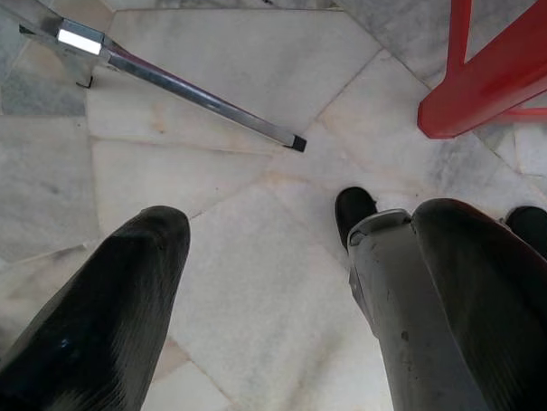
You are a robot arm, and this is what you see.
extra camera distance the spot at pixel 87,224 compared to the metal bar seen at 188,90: 244 mm
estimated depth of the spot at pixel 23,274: 699 mm
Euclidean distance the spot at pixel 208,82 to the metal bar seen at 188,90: 220 mm
